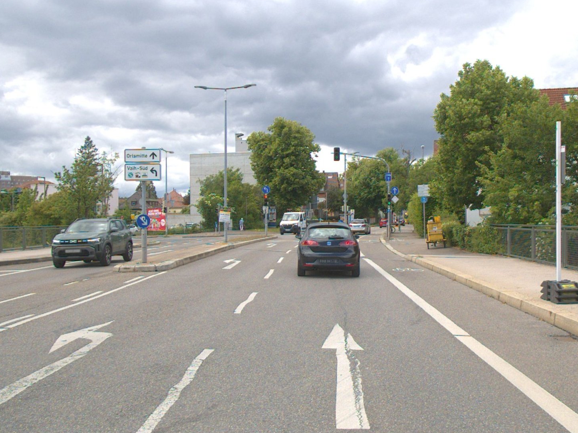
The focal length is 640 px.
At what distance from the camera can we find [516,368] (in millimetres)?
6732

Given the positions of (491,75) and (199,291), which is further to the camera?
(491,75)

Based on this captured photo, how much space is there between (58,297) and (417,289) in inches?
308

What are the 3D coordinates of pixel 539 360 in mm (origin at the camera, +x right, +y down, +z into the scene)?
(2851, 1571, 7191)

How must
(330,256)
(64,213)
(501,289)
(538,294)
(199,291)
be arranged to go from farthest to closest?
(64,213) > (330,256) > (199,291) > (501,289) > (538,294)

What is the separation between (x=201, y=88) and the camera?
118ft

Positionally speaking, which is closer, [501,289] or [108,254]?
[501,289]

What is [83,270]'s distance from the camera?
21.7 meters

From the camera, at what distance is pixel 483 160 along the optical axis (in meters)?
26.3

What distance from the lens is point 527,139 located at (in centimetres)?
2304

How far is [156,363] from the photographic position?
6990mm

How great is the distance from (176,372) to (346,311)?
16.8 feet

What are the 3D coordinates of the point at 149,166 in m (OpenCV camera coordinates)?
(-4.22, -1.44, 19.85)

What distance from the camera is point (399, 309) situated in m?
11.6

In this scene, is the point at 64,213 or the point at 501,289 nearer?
the point at 501,289

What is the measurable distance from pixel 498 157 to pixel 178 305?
16.4m

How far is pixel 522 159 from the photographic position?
86.9 feet

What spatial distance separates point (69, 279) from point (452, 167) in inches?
640

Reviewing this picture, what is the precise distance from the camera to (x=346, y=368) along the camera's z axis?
6887mm

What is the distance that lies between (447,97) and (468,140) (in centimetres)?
290

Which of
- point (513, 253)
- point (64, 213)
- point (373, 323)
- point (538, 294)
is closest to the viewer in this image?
point (373, 323)

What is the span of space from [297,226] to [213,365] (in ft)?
194

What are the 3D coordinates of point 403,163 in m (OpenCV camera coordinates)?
(11.36, -5.01, 63.26)
